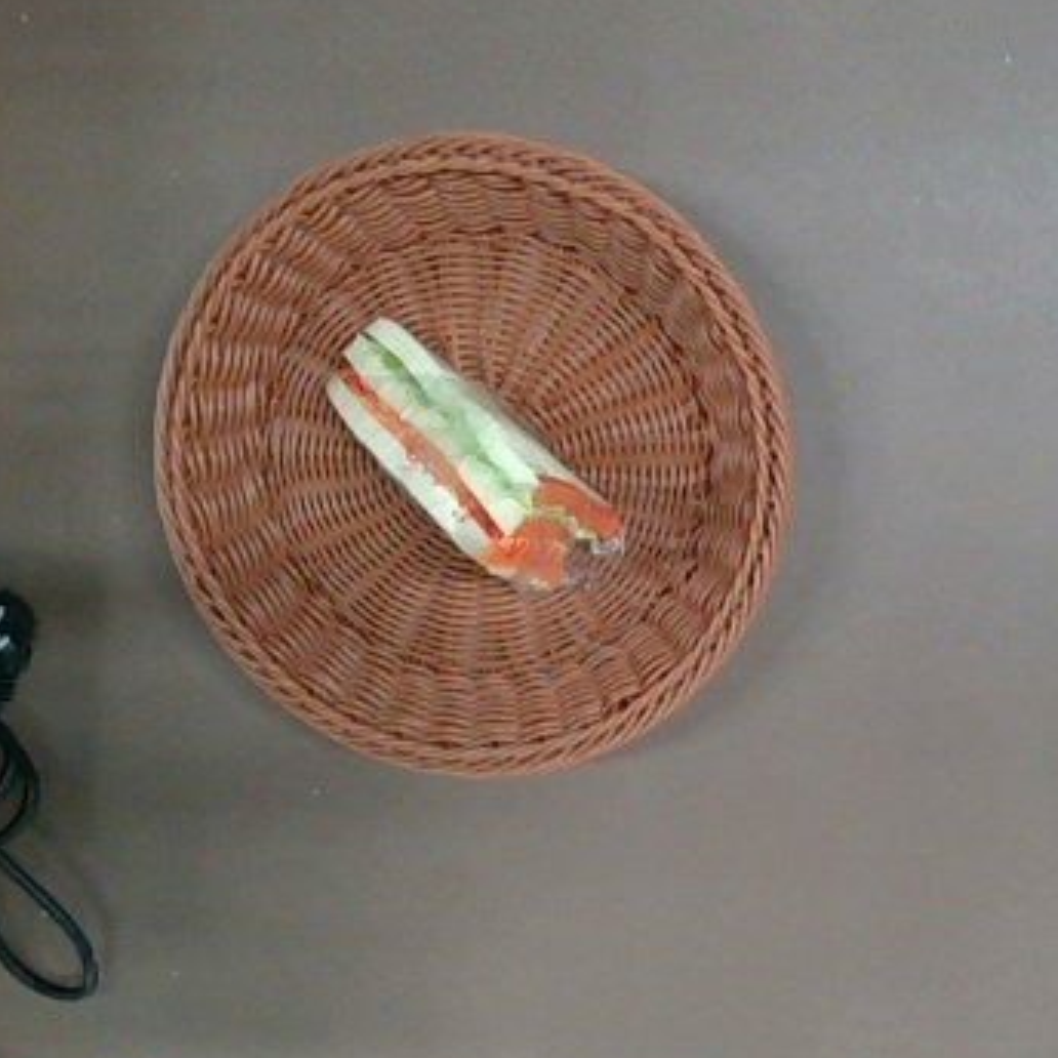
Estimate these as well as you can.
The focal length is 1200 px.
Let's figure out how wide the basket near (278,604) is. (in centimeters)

29.0 centimeters

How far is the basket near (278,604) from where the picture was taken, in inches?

23.0 inches

